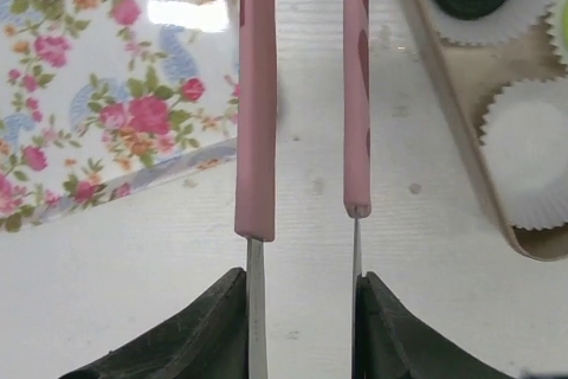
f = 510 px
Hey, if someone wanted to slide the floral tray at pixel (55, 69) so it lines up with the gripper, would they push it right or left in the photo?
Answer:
right
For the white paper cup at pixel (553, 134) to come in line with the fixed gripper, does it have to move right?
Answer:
no
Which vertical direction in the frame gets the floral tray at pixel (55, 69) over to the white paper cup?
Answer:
down
